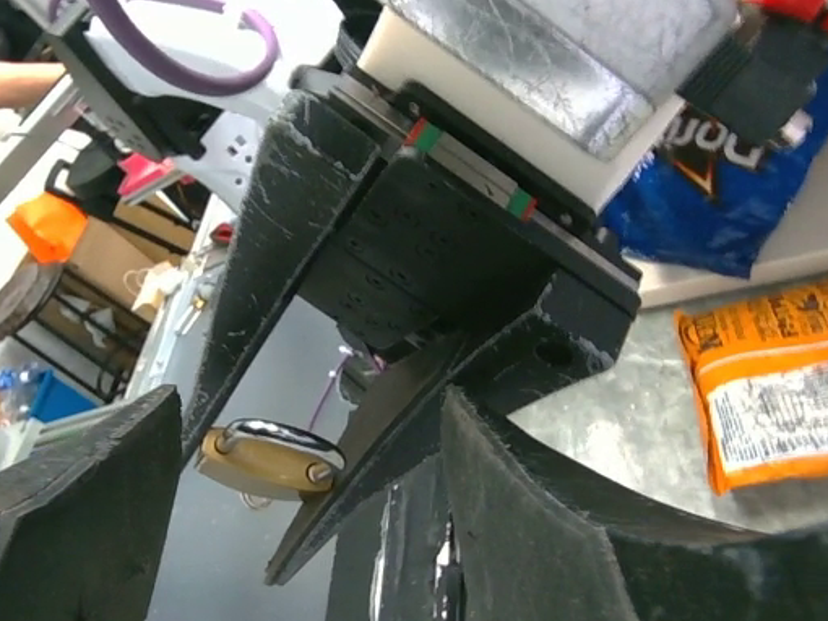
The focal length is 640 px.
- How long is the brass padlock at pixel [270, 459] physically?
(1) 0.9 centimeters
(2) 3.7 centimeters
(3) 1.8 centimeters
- (2) 3.7 centimeters
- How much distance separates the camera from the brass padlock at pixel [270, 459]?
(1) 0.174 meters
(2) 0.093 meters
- (1) 0.174 meters
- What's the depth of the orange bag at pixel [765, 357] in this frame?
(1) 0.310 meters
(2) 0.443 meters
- (2) 0.443 meters
